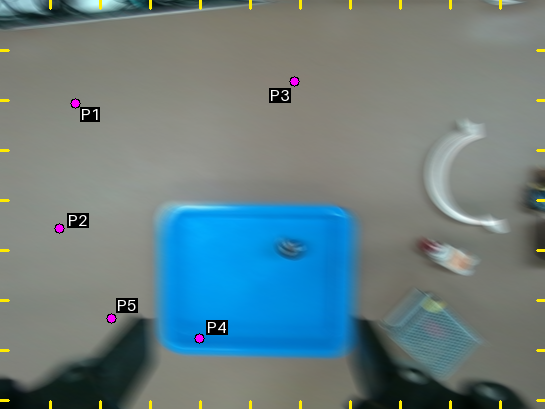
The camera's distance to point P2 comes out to 0.628 metres.
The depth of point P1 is 0.623 metres.
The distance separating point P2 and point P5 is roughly 0.191 metres.
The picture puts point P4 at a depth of 0.617 metres.
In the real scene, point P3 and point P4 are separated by 0.492 metres, point to point.
